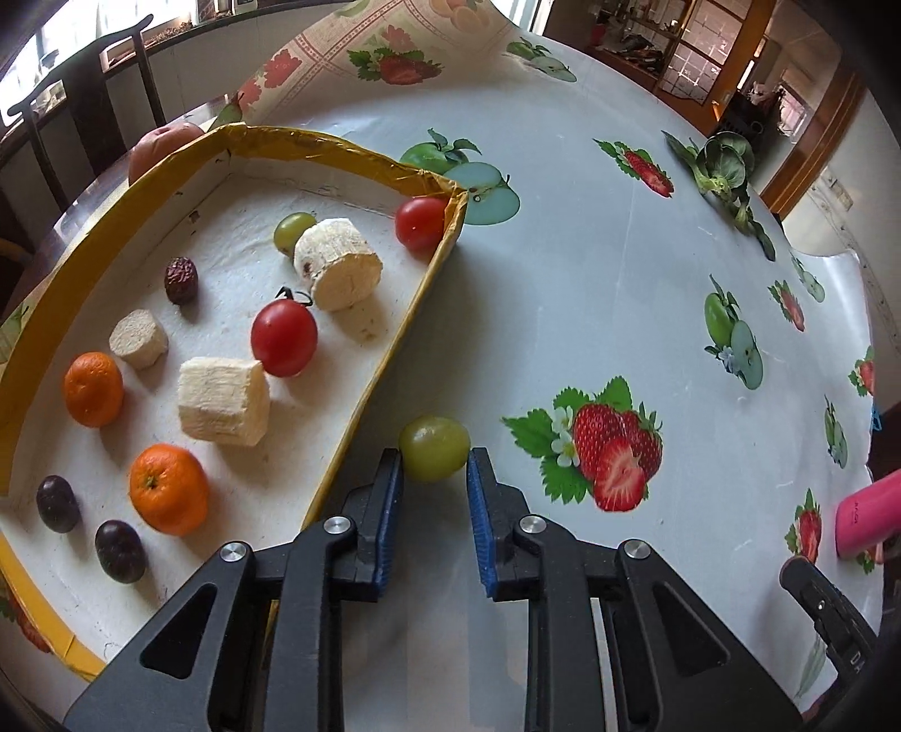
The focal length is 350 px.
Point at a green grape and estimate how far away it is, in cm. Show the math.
Pixel: (435, 455)
Edges: (403, 456), (469, 437)
Size in the image = sqrt((469 - 403)^2 + (456 - 437)^2) = 69 px
True size ≈ 2.4 cm
Distance from the camera = focal length * true size / size in the image = 350 * 2.4 / 69 = 12.2 cm
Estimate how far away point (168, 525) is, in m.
0.084
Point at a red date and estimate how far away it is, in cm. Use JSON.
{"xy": [181, 279], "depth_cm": 13.2}
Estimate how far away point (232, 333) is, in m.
0.143
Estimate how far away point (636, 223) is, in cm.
21.8
